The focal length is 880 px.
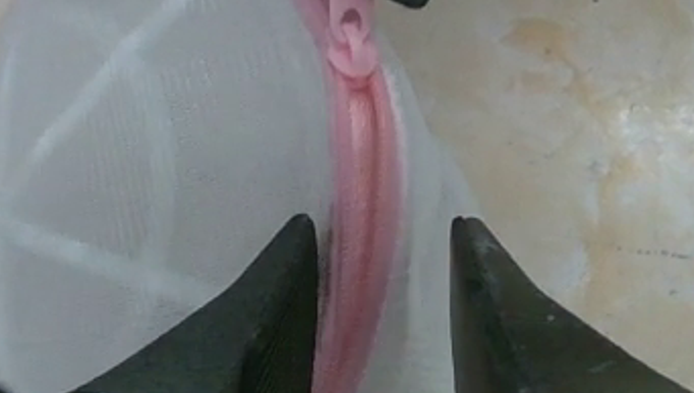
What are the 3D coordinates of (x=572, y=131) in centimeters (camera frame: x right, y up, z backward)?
(7.4, 2.1, -28.4)

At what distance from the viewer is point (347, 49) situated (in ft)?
0.47

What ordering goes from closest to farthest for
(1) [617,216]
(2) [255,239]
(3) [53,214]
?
(2) [255,239]
(3) [53,214]
(1) [617,216]

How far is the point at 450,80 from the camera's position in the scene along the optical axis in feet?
0.97

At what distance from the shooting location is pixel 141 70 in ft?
0.56

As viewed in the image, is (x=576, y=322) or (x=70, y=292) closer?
(x=576, y=322)

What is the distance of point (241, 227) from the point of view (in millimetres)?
152

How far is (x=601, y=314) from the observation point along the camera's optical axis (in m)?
0.27

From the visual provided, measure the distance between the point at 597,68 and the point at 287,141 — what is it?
0.556 feet

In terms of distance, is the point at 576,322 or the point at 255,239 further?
the point at 255,239

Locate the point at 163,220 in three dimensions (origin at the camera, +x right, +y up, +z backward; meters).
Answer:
(-0.033, -0.004, -0.160)

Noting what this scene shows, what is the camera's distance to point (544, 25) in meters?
0.29

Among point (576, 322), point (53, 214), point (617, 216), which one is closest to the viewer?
point (576, 322)

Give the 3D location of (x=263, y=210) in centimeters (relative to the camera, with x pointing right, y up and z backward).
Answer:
(-1.4, -0.2, -15.0)

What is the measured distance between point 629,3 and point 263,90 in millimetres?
181

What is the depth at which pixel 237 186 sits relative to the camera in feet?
0.50

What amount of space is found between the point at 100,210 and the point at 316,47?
0.176ft

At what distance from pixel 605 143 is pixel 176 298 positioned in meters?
0.17

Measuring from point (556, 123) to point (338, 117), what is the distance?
0.16 m

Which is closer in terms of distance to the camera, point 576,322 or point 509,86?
point 576,322

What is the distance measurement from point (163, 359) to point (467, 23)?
23.2 centimetres

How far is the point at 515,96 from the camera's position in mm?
291

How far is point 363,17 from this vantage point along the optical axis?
140mm
